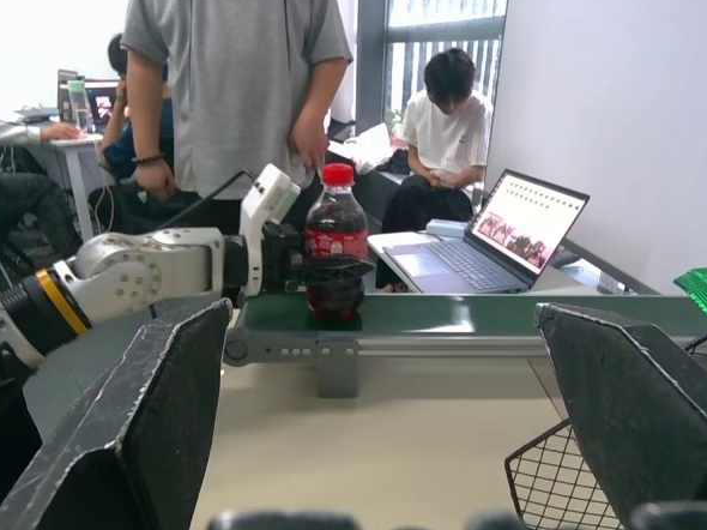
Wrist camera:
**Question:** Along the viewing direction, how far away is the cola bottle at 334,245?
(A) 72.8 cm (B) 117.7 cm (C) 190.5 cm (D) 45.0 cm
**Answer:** (D) 45.0 cm

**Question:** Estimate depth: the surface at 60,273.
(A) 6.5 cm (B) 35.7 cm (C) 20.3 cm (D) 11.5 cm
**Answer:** (B) 35.7 cm

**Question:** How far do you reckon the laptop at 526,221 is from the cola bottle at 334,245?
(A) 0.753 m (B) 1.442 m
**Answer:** (A) 0.753 m

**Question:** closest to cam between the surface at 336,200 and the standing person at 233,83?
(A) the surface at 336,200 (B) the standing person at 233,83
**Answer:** (A) the surface at 336,200

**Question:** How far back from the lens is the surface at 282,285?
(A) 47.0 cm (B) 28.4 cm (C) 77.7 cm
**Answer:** (A) 47.0 cm

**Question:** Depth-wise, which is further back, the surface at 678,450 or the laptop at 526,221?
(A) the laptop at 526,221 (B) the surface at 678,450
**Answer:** (A) the laptop at 526,221

